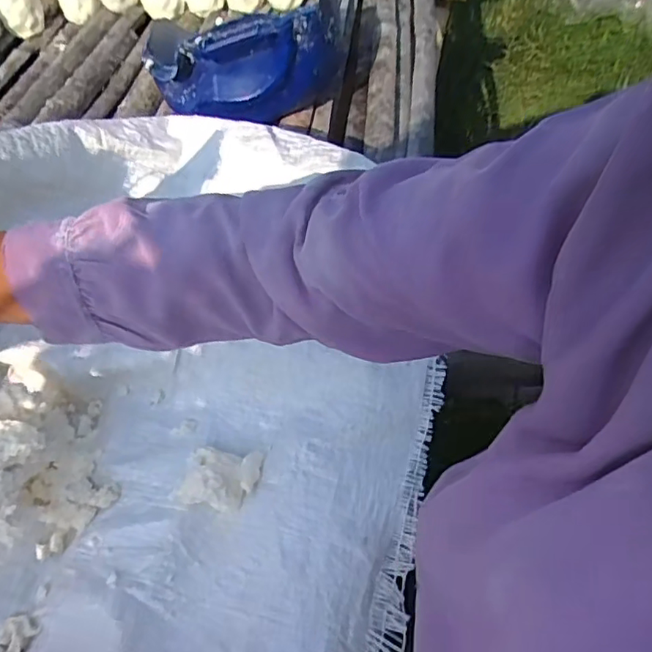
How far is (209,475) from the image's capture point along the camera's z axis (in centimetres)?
48.6

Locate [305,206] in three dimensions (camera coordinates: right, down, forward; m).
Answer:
(-0.011, -0.064, 0.313)

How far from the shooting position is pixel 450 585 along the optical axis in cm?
27.3

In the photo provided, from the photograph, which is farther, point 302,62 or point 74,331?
point 302,62

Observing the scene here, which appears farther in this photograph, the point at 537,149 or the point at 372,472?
the point at 372,472

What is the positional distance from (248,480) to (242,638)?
123 mm

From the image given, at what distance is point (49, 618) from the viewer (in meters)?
0.465

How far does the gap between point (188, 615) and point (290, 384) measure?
8.17 inches

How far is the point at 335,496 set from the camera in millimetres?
483

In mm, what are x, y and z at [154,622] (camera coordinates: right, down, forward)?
(-132, 227, 446)

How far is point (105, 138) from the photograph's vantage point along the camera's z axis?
0.670 m

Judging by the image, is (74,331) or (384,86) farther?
(384,86)

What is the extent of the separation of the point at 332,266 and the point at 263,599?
0.940 feet

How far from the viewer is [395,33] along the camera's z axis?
3.195 ft

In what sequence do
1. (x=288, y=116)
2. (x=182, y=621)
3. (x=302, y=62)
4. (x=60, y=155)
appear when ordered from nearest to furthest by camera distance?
(x=182, y=621) → (x=60, y=155) → (x=302, y=62) → (x=288, y=116)

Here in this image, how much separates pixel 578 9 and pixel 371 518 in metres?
2.075

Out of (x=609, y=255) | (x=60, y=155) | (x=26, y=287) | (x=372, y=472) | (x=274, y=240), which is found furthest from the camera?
(x=60, y=155)

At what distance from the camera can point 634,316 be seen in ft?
0.625

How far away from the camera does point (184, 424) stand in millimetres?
550

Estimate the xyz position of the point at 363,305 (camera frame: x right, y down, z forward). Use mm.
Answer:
(19, -11, 294)

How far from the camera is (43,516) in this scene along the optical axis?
1.689 feet

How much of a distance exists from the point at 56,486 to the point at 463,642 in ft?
1.292

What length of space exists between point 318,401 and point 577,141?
36.1 cm
